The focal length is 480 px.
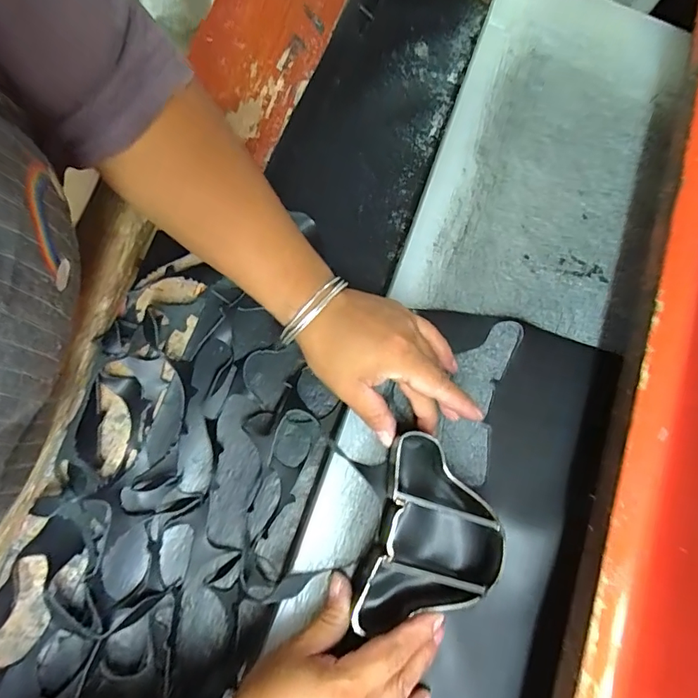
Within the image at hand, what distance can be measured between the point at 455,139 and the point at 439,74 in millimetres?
87

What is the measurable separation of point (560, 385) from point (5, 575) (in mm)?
448

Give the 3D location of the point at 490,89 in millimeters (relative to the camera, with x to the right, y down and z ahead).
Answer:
(127, -233, 434)

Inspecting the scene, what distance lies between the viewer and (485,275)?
1.343 feet

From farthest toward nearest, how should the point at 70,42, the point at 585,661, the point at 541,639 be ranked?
the point at 541,639 → the point at 585,661 → the point at 70,42

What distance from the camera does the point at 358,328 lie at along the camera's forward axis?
329 millimetres

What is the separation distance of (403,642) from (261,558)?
13.0 centimetres

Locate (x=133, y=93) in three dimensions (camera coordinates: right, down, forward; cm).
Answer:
(-12.4, -14.6, 27.7)

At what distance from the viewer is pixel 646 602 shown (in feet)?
0.969

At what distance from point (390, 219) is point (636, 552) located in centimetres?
32.0

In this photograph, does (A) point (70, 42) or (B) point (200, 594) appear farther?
(B) point (200, 594)

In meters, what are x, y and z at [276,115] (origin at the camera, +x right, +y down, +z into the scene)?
(-0.064, -0.208, 0.431)

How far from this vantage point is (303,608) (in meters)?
0.346

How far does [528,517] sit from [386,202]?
29.7 cm

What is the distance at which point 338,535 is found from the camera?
36.1 centimetres

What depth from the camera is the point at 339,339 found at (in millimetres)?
330

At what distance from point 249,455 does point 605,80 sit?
1.550 ft

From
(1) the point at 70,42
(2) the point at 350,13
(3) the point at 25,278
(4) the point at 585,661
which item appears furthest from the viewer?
(2) the point at 350,13

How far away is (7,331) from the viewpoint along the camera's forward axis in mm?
212

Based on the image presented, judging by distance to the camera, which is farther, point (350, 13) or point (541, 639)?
point (350, 13)

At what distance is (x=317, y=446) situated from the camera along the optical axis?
398mm

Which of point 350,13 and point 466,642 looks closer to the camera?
point 466,642

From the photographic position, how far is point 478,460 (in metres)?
0.383
